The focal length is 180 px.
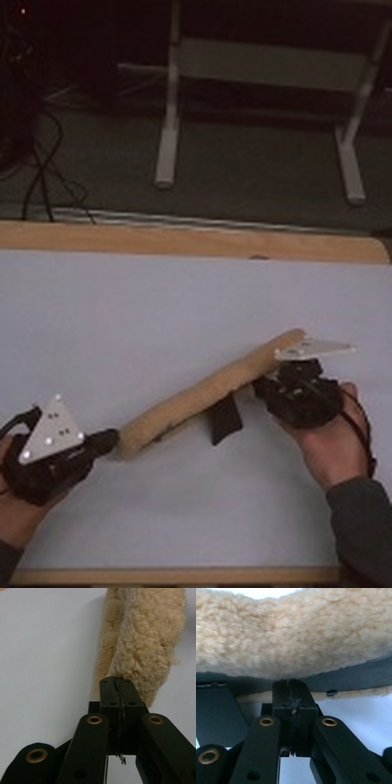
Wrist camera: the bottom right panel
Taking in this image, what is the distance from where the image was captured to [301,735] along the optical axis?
0.262ft

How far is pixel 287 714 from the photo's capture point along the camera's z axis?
0.256 feet

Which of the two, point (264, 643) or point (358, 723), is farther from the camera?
point (358, 723)

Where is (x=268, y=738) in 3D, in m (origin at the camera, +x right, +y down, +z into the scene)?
(-0.009, 0.019, 0.062)

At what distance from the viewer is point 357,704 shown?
0.572 feet

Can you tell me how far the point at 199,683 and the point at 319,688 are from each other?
0.093 meters

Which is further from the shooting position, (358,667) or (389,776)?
(358,667)

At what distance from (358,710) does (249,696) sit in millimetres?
101

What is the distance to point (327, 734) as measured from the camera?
0.067m

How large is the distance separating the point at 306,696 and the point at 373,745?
0.343 ft

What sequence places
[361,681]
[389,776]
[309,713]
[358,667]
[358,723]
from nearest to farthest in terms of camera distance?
[389,776]
[309,713]
[358,667]
[361,681]
[358,723]

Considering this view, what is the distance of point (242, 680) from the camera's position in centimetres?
11.3

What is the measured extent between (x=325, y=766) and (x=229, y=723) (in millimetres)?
75

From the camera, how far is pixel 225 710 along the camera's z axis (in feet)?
0.381

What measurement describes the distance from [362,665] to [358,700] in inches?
3.17

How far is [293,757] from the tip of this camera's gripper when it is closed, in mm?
66

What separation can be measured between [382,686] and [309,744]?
0.124 metres

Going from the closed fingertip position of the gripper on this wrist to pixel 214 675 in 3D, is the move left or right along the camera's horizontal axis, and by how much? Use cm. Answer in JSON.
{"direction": "left", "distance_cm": 3.7}

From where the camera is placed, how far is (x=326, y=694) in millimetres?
173

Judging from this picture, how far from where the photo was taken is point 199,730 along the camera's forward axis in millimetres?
120

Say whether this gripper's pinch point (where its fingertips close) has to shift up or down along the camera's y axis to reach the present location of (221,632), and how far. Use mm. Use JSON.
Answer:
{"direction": "up", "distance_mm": 29}

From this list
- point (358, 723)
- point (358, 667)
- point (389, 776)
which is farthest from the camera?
point (358, 723)

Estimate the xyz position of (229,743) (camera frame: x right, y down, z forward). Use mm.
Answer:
(-48, 42, 125)

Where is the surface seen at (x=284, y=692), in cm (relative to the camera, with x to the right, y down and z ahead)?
(-0.5, 0.3, 9.1)

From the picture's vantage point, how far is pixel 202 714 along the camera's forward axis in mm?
116

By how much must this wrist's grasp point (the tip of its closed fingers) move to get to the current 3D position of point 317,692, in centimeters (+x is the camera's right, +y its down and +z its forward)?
(2.8, -0.1, 5.7)

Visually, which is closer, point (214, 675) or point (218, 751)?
point (218, 751)
